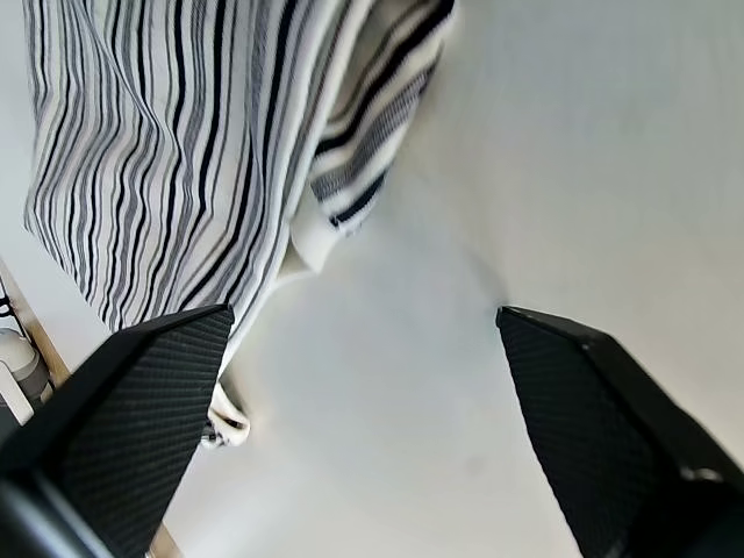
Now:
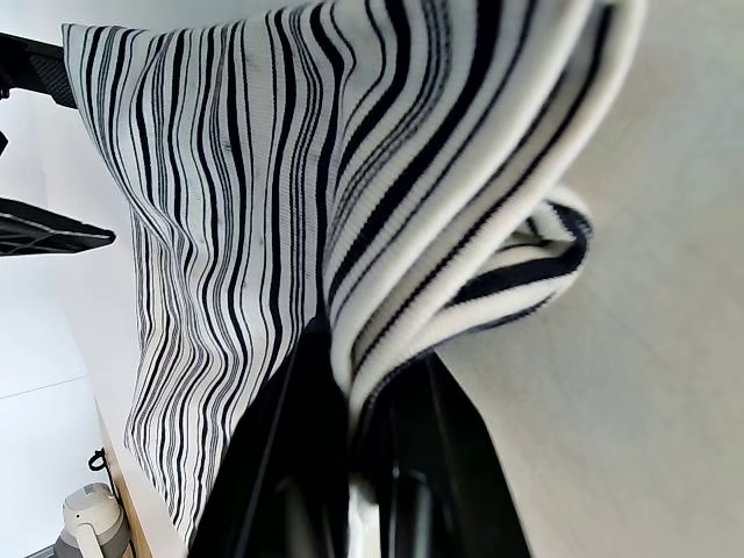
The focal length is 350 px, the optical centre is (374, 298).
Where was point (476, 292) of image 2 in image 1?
moved
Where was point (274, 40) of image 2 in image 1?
out of view
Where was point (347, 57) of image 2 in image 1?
out of view
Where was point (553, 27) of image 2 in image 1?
out of view
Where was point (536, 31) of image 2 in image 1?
out of view
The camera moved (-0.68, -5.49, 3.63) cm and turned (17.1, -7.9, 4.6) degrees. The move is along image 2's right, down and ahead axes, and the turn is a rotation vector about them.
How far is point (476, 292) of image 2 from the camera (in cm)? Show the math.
Same point in image 1: it moved, so can't triangulate
Depth by eye: about 6.3 cm
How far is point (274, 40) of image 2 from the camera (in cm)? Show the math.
Same point in image 1: out of view, so can't triangulate
Depth by eye: about 9.8 cm
